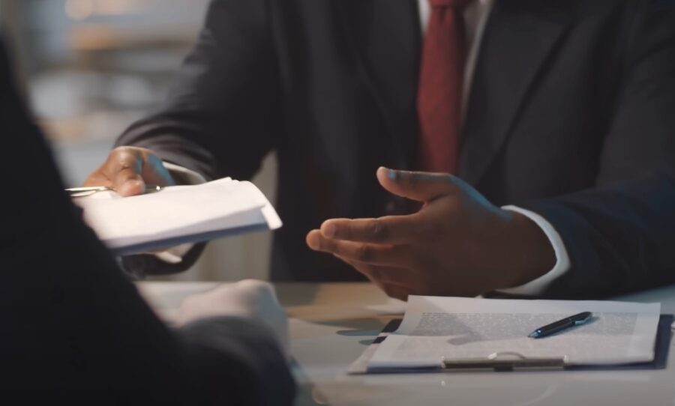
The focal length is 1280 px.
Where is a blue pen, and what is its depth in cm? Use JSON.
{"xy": [561, 325], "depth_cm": 126.7}
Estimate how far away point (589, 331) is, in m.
1.264
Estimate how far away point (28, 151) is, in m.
0.868
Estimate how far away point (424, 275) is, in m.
1.427
